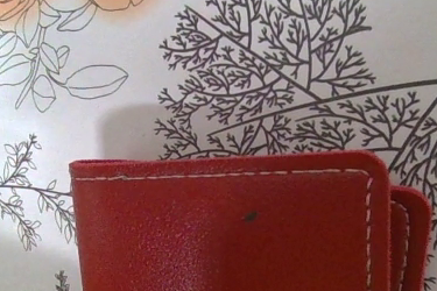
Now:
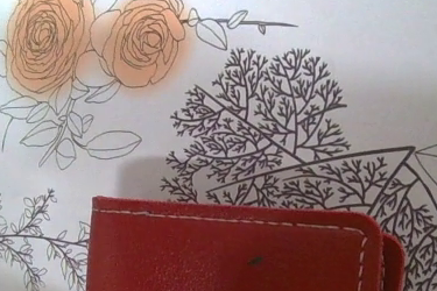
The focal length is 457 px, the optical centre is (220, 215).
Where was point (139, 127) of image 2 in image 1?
[123, 60]
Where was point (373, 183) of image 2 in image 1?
[402, 123]
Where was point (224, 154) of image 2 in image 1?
[225, 90]
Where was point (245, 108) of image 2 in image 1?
[247, 34]
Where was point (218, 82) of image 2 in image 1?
[213, 1]
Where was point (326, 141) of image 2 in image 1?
[347, 73]
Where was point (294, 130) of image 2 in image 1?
[307, 60]
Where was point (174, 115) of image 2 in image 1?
[163, 45]
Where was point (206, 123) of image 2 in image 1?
[202, 54]
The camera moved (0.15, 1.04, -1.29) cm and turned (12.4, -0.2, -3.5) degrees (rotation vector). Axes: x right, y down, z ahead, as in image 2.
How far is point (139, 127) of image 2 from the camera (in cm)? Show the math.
In image 1: (123, 60)
Lens distortion: small
Without the rotation = (123, 60) rotated by (-12.4, 0.2, 3.5) degrees = (136, 159)
Disparity in y = 159 - 127 = 32 px
Pixels from centre = 159 - 215 = -56 px
Depth = (focal length * move down - pixels from centre * move ahead) / disparity = (457 * 1.04 - (-56) * (-1.29)) / 32 = (475.28 - 72.24) / 32 = 403.04 / 32 = 12.6 cm
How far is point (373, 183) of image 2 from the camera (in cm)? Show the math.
In image 1: (402, 123)
Lens distortion: small
Without the rotation = (402, 123) rotated by (-12.4, 0.2, 3.5) degrees = (403, 234)
Disparity in y = 234 - 183 = 51 px
Pixels from centre = 234 - 215 = 19 px
Depth = (focal length * move down - pixels from centre * move ahead) / disparity = (457 * 1.04 - 19 * (-1.29)) / 51 = (475.28 - (-24.51)) / 51 = 499.79 / 51 = 9.8 cm
